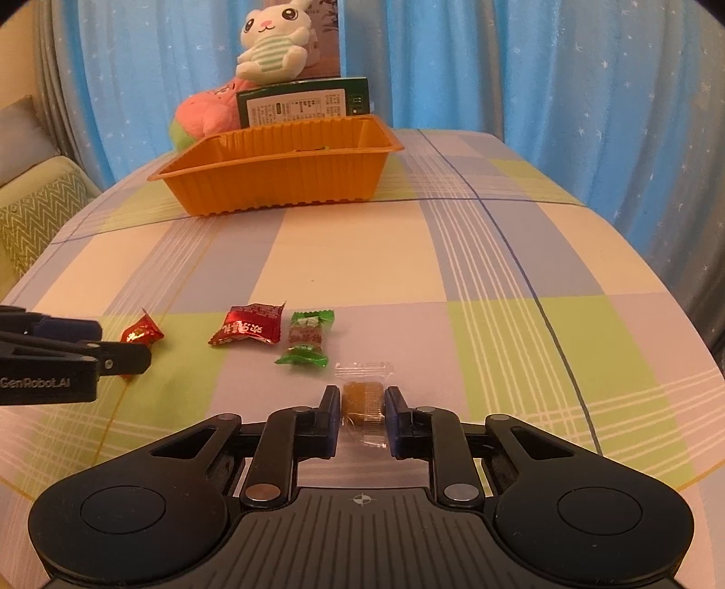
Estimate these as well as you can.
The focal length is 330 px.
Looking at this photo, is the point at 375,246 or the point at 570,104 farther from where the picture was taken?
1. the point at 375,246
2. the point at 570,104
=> 2
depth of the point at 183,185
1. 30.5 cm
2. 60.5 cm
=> 1
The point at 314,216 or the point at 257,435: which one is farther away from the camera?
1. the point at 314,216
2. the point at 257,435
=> 1
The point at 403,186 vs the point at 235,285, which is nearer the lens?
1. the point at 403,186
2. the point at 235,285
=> 2
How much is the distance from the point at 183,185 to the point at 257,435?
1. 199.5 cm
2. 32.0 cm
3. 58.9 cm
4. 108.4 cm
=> 2
